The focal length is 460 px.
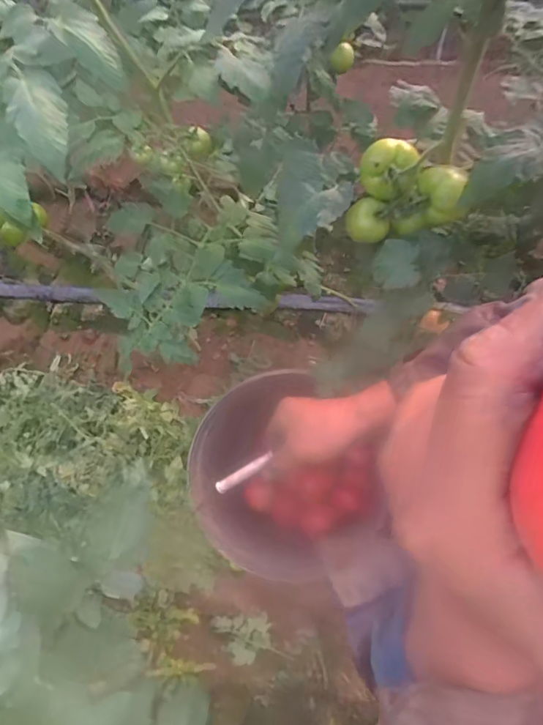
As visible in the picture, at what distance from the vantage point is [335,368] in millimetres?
1628

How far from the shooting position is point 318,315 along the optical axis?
5.323 feet

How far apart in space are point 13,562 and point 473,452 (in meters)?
0.412

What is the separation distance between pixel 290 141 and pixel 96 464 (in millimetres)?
1098

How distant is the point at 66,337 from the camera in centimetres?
163.7

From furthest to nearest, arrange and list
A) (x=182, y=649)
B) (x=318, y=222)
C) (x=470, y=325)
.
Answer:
(x=182, y=649) > (x=318, y=222) > (x=470, y=325)

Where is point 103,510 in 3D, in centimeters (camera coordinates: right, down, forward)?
(-49.4, 43.4, 136.6)

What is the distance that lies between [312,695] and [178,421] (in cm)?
85.8

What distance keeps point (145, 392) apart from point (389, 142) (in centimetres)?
121.0

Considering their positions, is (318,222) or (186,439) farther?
(186,439)

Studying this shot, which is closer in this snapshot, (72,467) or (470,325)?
(470,325)

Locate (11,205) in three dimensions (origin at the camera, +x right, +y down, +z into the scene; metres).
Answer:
(-0.246, -0.149, 0.440)

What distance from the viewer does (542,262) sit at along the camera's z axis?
78.2 cm

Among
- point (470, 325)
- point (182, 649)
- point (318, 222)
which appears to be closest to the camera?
point (470, 325)

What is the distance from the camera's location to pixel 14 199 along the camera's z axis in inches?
17.24

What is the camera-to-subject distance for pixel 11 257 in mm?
1737

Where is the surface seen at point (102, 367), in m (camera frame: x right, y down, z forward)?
(-0.577, 0.016, 1.589)

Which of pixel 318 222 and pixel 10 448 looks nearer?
pixel 318 222

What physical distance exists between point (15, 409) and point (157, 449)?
454mm

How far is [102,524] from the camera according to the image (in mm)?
1379

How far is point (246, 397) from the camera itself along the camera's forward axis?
703 millimetres

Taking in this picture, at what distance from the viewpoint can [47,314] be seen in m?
1.683

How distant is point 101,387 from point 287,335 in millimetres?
650
